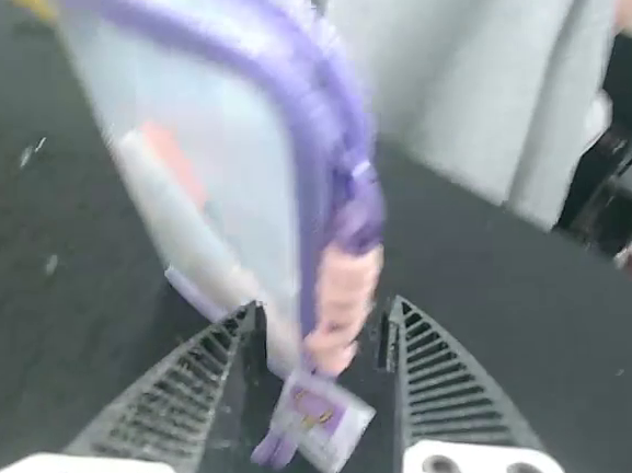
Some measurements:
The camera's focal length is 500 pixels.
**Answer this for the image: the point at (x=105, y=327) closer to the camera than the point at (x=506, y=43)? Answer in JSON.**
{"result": true}

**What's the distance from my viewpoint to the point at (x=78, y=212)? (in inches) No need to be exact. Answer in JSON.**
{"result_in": 13}

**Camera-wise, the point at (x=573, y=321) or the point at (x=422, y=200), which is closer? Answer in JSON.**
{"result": "point at (x=573, y=321)"}

